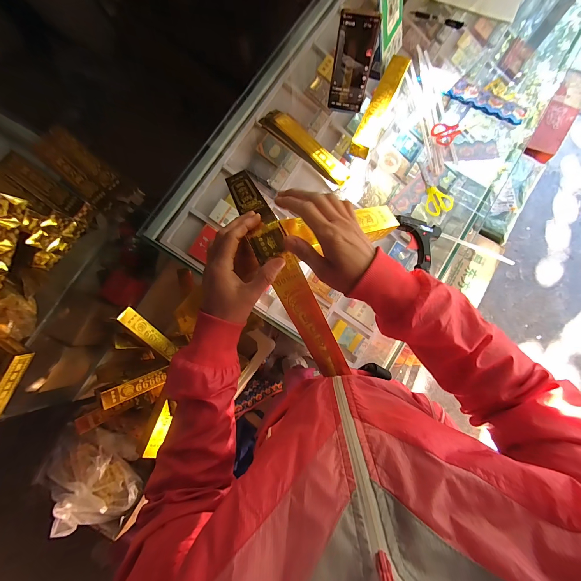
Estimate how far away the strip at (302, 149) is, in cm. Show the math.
Edge pixels: (266, 114), (347, 179)
Actual size across the view: about 23.2 cm
Apparent size = sqrt((347 - 266)^2 + (179 - 114)^2) = 104 px
Focal length: about 260 px
Distance from the camera = focal length * actual size / apparent size = 260 * 23.2 / 104 = 58.0 cm
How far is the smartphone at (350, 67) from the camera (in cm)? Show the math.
Edge pixels: (361, 13), (345, 111)
Actual size across the view: about 20.2 cm
Apparent size = sqrt((361 - 345)^2 + (111 - 13)^2) = 99 px
Distance from the camera = focal length * actual size / apparent size = 260 * 20.2 / 99 = 53.1 cm
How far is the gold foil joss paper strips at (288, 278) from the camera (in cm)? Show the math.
Edge pixels: (234, 174), (336, 375)
Actual size across the view: about 32.5 cm
Apparent size = sqrt((336 - 234)^2 + (375 - 174)^2) = 225 px
Distance from the camera = focal length * actual size / apparent size = 260 * 32.5 / 225 = 37.6 cm
